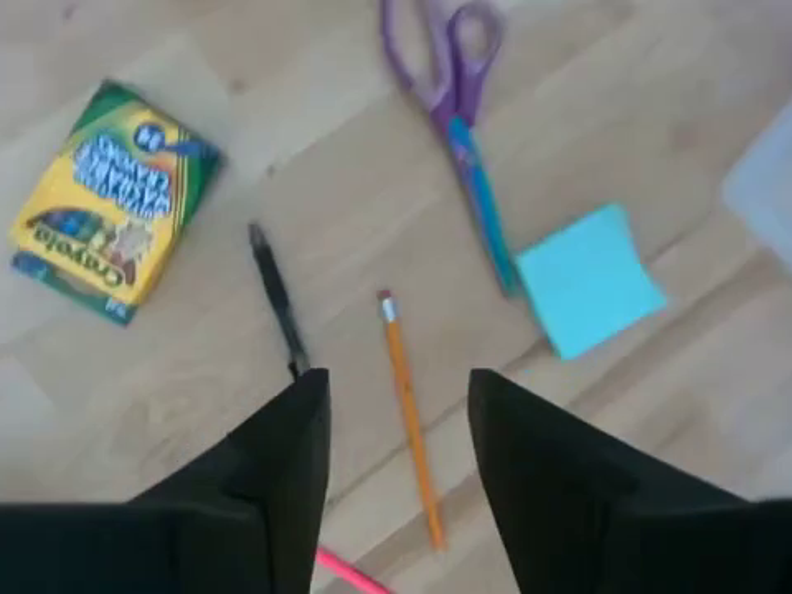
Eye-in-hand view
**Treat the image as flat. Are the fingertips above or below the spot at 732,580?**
The fingertips appear above the spot at 732,580 in the image.

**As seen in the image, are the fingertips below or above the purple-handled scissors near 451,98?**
In the image, the fingertips are below the purple-handled scissors near 451,98.

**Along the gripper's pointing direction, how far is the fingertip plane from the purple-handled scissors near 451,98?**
The purple-handled scissors near 451,98: 24.9 cm.

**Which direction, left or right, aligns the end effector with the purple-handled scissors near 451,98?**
Right!

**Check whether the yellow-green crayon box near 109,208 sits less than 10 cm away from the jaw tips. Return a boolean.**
False

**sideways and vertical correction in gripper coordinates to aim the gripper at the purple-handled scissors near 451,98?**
Move the gripper 4.8 cm to the right and 6.1 cm up.

